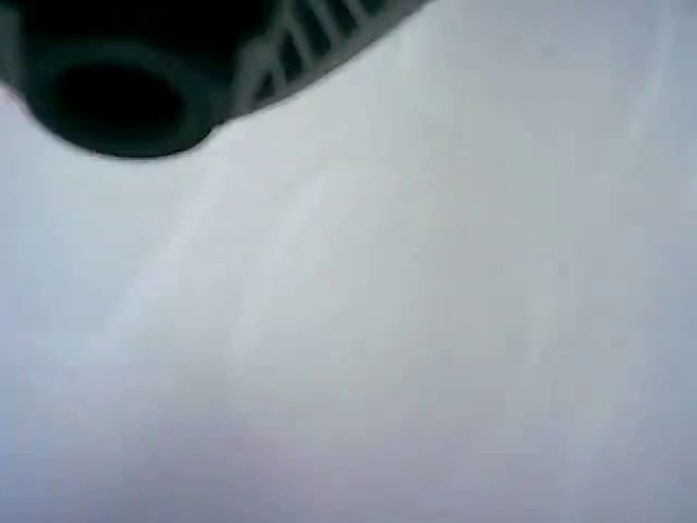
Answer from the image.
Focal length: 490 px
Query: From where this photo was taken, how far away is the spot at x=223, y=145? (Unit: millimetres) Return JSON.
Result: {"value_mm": 206}
